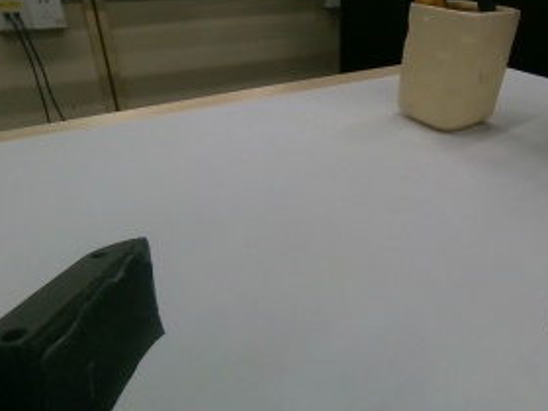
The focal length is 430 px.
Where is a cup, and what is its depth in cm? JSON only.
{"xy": [458, 42], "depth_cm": 37.1}
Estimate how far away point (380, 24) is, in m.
1.280
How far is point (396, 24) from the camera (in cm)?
122.3
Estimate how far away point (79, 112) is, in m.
1.366
